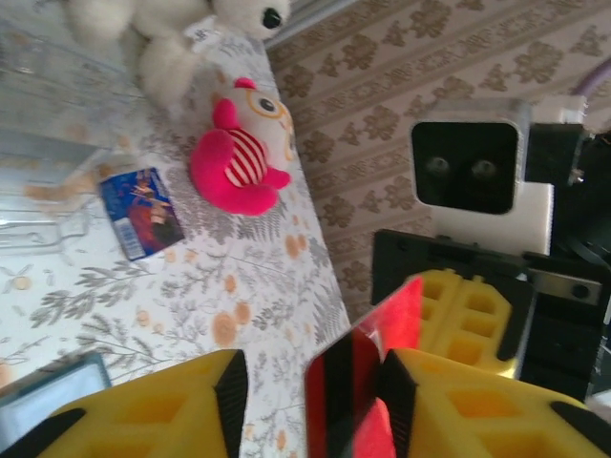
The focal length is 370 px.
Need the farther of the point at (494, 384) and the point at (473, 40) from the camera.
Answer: the point at (473, 40)
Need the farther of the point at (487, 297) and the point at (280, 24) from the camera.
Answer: the point at (280, 24)
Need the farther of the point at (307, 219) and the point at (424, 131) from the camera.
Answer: the point at (307, 219)
